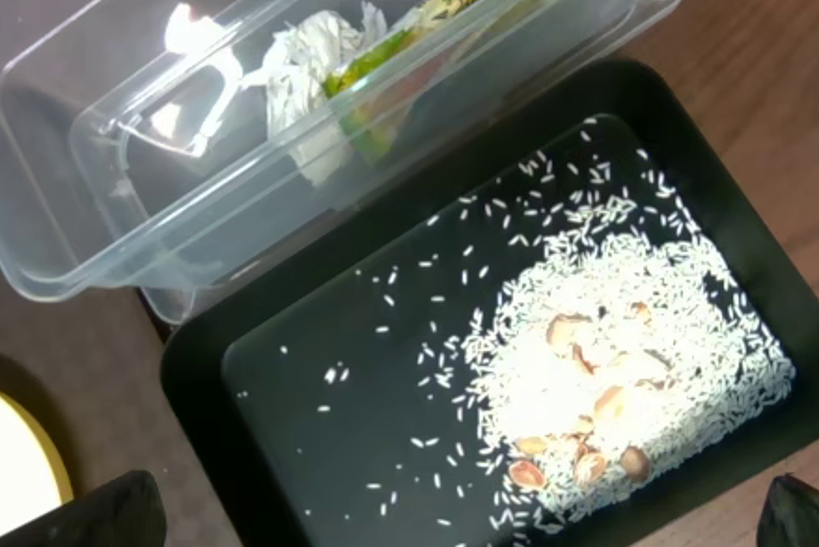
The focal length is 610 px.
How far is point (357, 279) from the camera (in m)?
0.32
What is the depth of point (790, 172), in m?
0.29
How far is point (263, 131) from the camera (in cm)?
33.5
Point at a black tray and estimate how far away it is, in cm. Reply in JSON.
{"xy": [291, 458], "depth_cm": 31.3}
